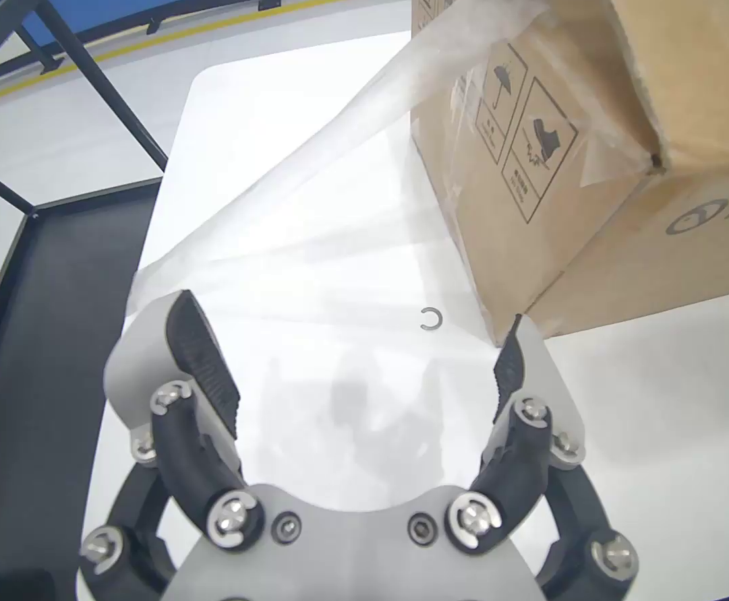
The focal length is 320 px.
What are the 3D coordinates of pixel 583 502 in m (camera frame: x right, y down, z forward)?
(0.050, 0.046, 0.071)

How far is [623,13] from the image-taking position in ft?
0.252

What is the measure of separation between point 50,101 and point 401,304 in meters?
2.488

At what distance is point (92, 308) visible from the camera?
50.7 centimetres

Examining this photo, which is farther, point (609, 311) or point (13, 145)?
point (13, 145)

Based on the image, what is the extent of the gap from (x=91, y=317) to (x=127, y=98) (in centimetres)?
168.2

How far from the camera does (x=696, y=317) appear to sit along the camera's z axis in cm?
21.8

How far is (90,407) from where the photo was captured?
0.420m

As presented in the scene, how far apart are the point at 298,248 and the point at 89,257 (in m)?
0.531

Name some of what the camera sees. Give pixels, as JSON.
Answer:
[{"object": "small C-shaped ring", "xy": [431, 320]}]

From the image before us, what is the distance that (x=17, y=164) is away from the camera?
54.58 inches

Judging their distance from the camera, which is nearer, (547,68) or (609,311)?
(547,68)

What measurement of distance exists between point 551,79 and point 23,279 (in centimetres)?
81.8

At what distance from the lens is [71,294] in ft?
1.712

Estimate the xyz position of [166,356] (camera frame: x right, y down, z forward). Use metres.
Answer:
(-0.051, 0.015, 0.081)

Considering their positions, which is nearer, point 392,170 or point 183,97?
point 392,170

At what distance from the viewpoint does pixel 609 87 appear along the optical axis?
0.315 ft

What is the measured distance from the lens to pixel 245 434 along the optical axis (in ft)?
0.726
